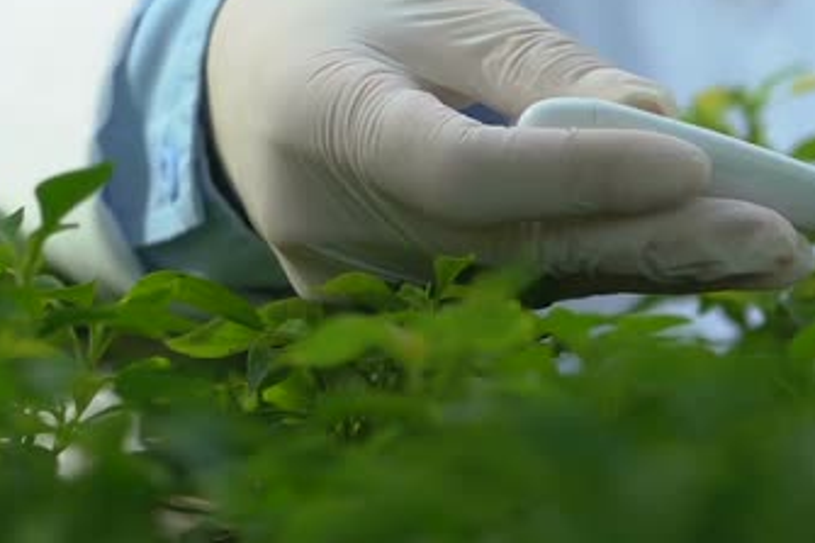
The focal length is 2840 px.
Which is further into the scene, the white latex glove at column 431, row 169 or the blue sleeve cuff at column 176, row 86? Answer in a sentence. For the white latex glove at column 431, row 169 versus the blue sleeve cuff at column 176, row 86, the deeper object is the blue sleeve cuff.
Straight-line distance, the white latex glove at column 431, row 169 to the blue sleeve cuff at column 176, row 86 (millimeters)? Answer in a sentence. The straight-line distance between the white latex glove at column 431, row 169 and the blue sleeve cuff at column 176, row 86 is 133 mm.
